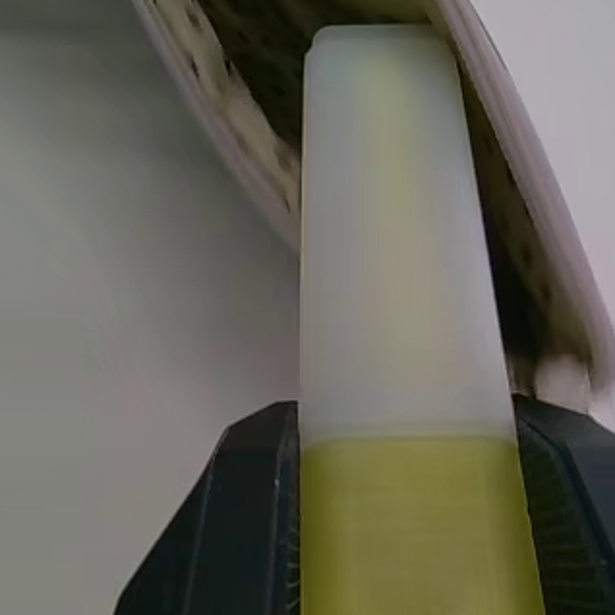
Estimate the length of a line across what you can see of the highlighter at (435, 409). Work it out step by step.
Actual size ≈ 2.4 cm
Edge pixels: (298, 411), (510, 409)
Size in pixels = √((510 - 298)² + (411 - 409)²) = 212 px
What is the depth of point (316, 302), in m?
0.094
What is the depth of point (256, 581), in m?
0.063
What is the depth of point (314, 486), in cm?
8.0
